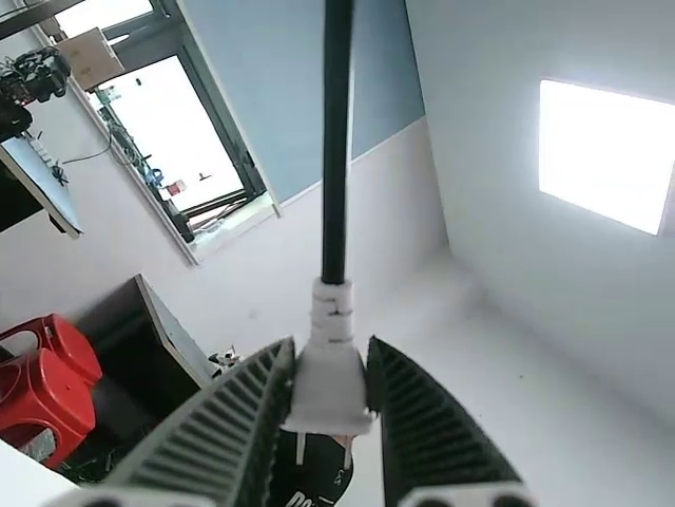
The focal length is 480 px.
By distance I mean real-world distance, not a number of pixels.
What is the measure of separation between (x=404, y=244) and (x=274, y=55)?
1421mm

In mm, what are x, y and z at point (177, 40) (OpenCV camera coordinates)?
(-594, -823, 1906)

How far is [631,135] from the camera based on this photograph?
1.482 metres

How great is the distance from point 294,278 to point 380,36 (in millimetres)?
1302

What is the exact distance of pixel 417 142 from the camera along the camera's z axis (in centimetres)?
266.9

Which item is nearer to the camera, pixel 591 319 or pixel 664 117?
pixel 664 117

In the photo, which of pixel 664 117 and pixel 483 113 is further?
pixel 483 113

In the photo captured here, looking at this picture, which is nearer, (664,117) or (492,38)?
(664,117)

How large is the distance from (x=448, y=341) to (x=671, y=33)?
80.75 inches

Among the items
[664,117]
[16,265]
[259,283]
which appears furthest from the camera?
[259,283]

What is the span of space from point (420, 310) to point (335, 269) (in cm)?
305.3

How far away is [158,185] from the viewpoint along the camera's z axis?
2105 millimetres

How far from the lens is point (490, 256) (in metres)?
2.758

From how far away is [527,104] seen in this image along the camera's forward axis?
191.8 cm

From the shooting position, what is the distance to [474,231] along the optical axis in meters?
2.784

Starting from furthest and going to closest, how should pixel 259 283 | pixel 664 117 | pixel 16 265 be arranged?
1. pixel 259 283
2. pixel 16 265
3. pixel 664 117

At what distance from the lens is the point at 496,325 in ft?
9.738

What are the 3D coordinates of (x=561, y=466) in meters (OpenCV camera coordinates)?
(1.134, 1.054, 2.327)

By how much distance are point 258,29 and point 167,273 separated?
114.5 cm

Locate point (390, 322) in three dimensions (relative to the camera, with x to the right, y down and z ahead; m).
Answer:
(0.405, 0.475, 3.067)

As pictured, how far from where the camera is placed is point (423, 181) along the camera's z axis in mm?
2824

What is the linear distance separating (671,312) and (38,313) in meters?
2.524

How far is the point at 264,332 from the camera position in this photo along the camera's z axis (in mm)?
2703
